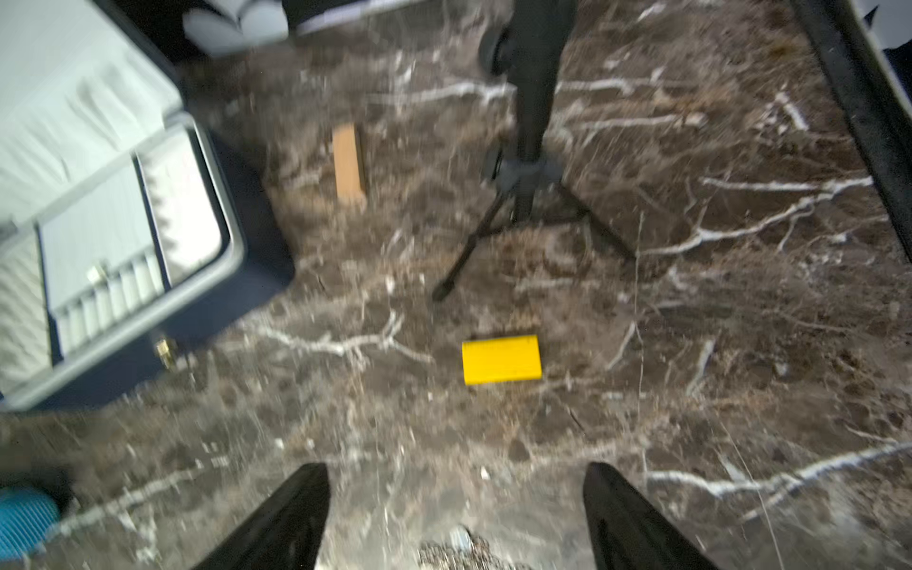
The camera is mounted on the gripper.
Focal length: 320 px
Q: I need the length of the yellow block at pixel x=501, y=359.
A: 5.8 cm
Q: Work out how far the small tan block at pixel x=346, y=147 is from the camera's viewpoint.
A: 32.0 cm
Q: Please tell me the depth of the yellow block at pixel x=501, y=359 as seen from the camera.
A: 24.6 cm
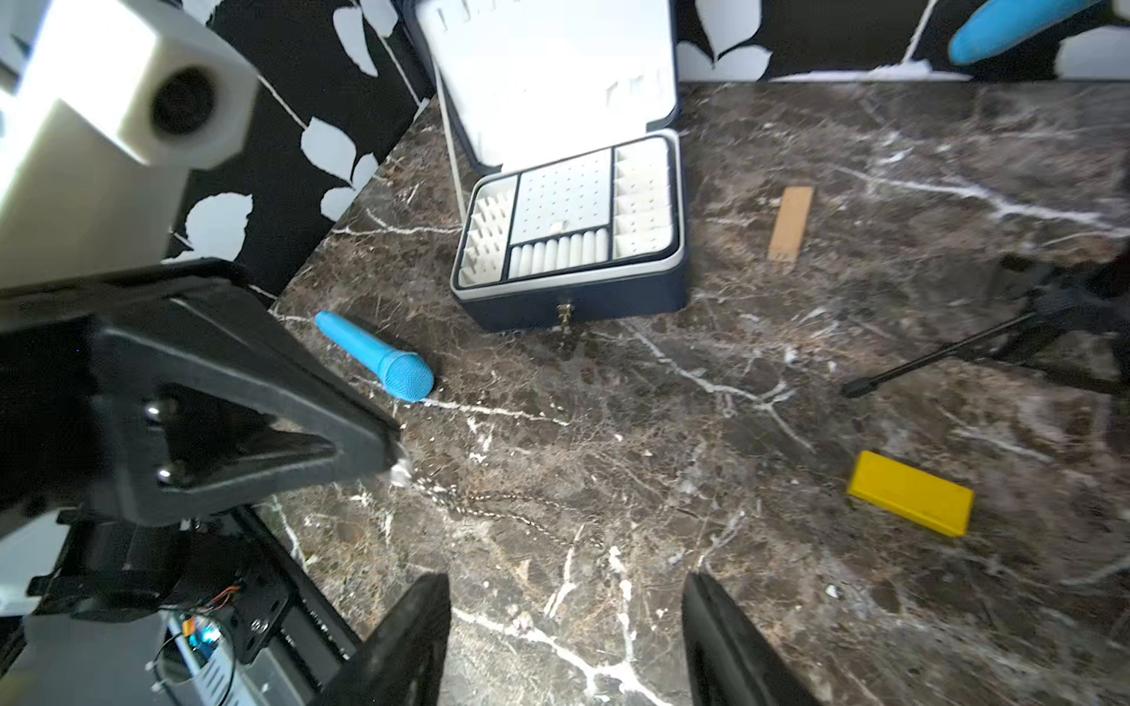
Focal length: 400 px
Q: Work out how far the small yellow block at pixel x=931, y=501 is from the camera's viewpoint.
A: 25.5 cm
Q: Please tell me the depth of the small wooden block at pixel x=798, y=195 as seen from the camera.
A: 38.1 cm
